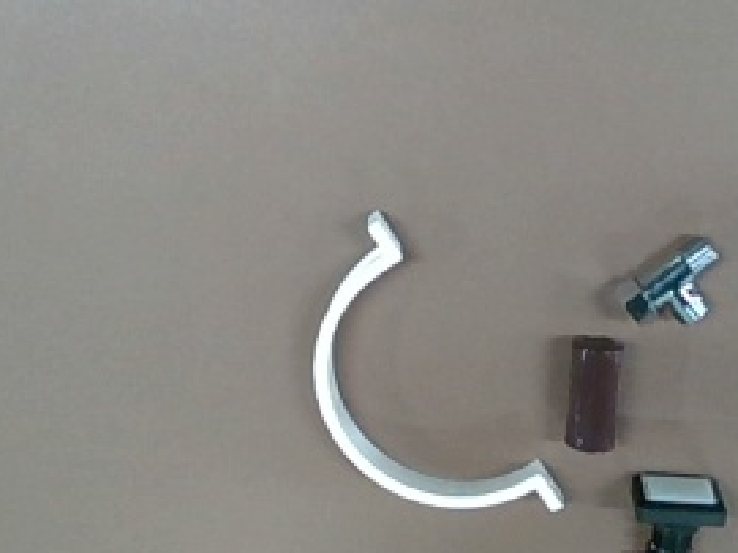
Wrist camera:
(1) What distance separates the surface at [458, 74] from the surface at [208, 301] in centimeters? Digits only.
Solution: 19.5
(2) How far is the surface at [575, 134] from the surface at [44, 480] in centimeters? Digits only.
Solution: 38.1
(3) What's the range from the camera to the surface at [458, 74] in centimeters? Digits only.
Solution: 57.9
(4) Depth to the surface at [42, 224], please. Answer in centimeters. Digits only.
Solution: 62.5
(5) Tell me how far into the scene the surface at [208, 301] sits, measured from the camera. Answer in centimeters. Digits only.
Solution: 62.4
